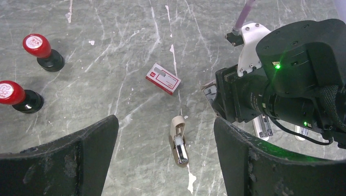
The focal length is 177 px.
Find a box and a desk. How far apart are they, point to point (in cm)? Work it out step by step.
Box: at (163, 78), depth ≈ 37.8 cm
Desk: at (122, 61), depth ≈ 38.5 cm
Difference across the image ≈ 9.7 cm
Depth difference = 38.5 - 37.8 = 0.7 cm
Straight-line distance = √(difference across the image² + depth difference²) = √(9.7² + 0.7²) = 9.7 cm
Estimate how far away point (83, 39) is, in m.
0.379
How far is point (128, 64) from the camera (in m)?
0.386
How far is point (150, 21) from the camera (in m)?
0.427
